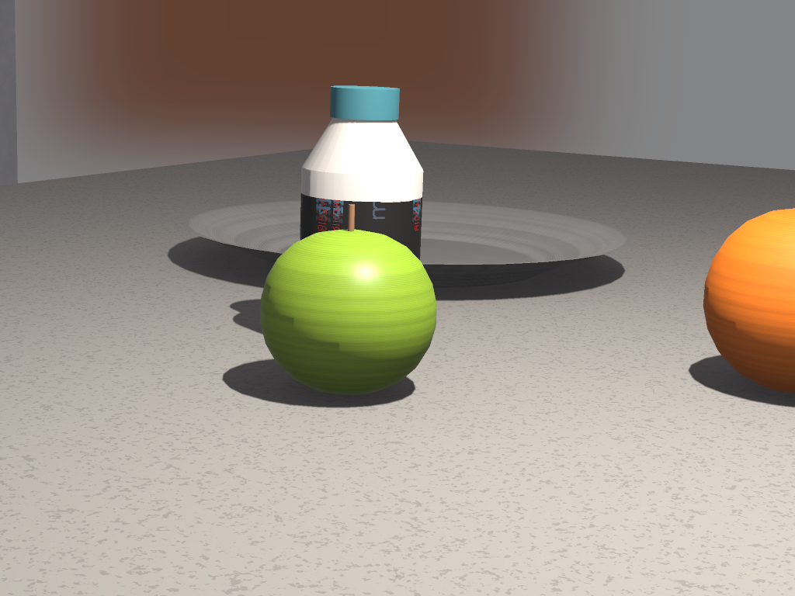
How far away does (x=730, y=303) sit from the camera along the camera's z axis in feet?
1.79

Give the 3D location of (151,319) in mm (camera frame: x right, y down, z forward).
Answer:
(-117, 10, 662)

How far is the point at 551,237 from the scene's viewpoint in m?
0.89

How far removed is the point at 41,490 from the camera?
0.42 meters

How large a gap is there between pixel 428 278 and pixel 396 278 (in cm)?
2.2

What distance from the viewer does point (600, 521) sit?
409mm

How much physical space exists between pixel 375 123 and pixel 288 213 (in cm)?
34.1

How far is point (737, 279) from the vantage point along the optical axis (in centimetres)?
54.5

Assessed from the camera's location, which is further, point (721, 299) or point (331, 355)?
point (721, 299)

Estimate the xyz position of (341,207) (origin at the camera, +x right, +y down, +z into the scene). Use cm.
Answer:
(-2.3, -3.8, 58.7)

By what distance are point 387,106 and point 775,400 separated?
202 millimetres

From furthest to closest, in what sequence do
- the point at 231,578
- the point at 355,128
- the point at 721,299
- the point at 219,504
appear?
1. the point at 355,128
2. the point at 721,299
3. the point at 219,504
4. the point at 231,578

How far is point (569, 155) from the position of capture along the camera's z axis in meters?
1.65

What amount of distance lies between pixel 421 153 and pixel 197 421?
1.13m

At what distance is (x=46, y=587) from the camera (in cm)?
34.7

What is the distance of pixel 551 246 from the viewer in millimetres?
874

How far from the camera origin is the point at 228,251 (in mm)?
868

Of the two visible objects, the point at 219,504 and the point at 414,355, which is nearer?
the point at 219,504

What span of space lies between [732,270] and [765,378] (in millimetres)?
45

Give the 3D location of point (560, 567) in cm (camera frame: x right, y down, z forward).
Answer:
(4.4, 7.2, 37.3)

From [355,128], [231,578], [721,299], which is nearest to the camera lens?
[231,578]

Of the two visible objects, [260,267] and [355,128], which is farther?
[260,267]

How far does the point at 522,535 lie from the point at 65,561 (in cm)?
12.6
